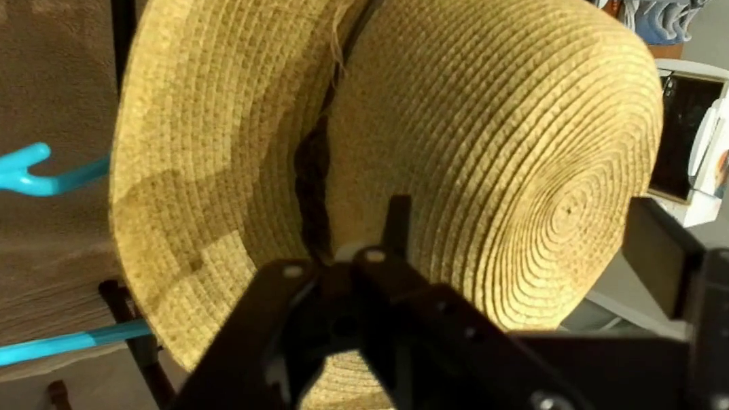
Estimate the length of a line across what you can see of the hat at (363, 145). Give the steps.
Real size: about 23.1 cm
Opposite edges: (114, 145), (657, 145)
Size in pixels = 657 - 114 = 543 px
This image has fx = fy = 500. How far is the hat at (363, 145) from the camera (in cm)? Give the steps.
Distance from the camera = focal length * real size / size in pixels = 500 * 23.1 / 543 = 21.3 cm
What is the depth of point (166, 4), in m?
0.182
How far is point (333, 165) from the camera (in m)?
0.227
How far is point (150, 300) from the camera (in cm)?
18.3
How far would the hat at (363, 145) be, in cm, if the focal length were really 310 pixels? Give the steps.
Distance from the camera = focal length * real size / size in pixels = 310 * 23.1 / 543 = 13.2 cm
